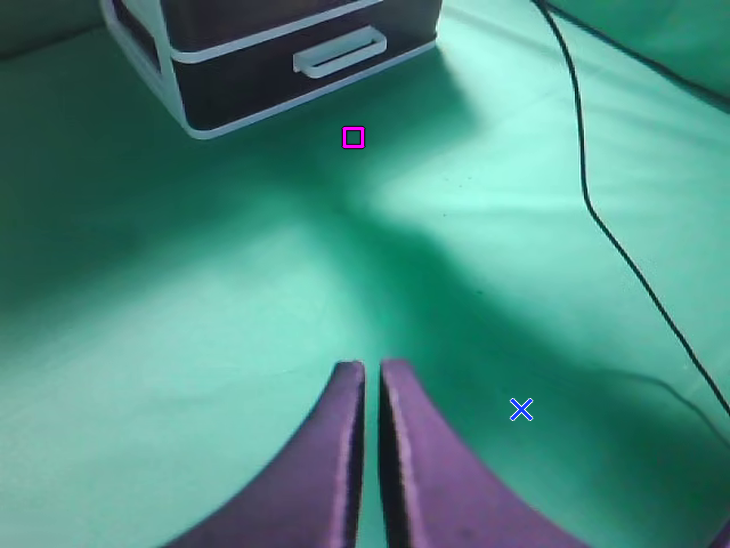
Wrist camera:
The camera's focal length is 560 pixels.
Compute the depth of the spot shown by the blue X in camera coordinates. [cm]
45.1 centimetres
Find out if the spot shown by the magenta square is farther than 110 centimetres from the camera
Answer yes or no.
no
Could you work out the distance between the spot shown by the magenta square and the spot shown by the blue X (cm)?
33.2 centimetres
